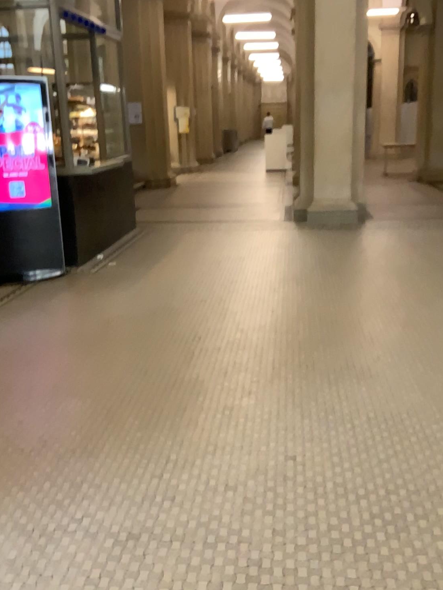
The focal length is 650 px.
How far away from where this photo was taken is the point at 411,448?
9.22 feet

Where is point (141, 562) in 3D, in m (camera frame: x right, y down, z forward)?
(-0.26, 0.88, 2.16)

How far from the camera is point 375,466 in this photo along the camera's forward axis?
2675 millimetres

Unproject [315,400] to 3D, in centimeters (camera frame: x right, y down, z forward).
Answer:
(48, 54, 332)

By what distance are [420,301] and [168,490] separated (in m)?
2.95

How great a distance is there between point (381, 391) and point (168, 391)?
1129 mm

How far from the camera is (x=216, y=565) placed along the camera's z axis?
6.99ft

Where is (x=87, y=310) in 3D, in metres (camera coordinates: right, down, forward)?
(-1.03, 0.12, 4.98)

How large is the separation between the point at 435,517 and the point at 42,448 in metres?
1.68

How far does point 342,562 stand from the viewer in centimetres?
211

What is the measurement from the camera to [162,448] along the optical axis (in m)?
2.89

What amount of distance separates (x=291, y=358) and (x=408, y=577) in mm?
1926

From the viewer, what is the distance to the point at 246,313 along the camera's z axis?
15.6ft

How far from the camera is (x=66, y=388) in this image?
11.7ft

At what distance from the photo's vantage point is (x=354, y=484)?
2552 mm

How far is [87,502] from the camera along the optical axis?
8.23ft

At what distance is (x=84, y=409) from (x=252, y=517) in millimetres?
1246

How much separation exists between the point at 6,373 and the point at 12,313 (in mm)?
1315
